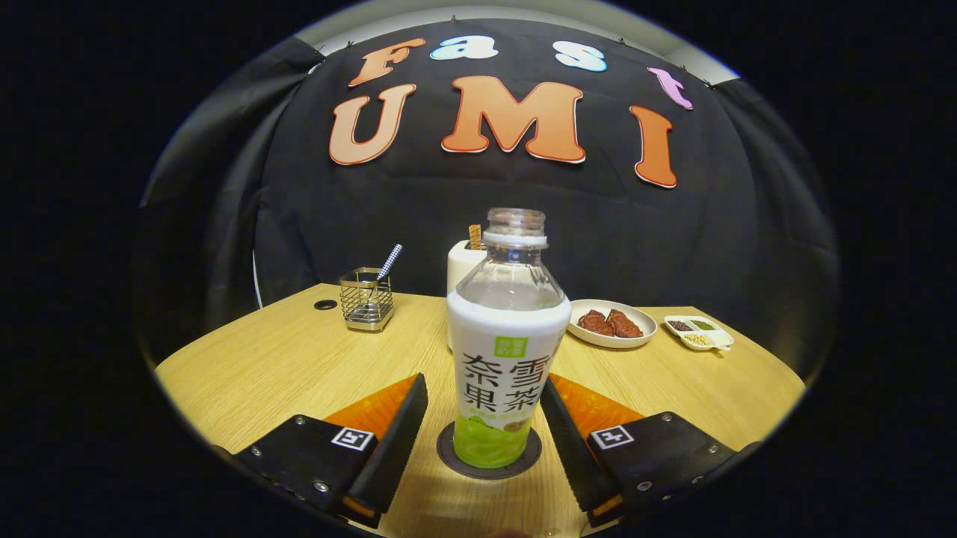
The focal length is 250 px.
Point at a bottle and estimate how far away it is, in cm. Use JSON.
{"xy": [510, 307], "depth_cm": 8.8}
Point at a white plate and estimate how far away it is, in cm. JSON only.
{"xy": [583, 305], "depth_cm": 47.0}
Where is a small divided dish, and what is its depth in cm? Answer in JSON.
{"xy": [692, 333], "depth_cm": 33.0}
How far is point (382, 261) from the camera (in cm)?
60.2
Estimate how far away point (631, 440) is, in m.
0.06
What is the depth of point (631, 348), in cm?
32.3
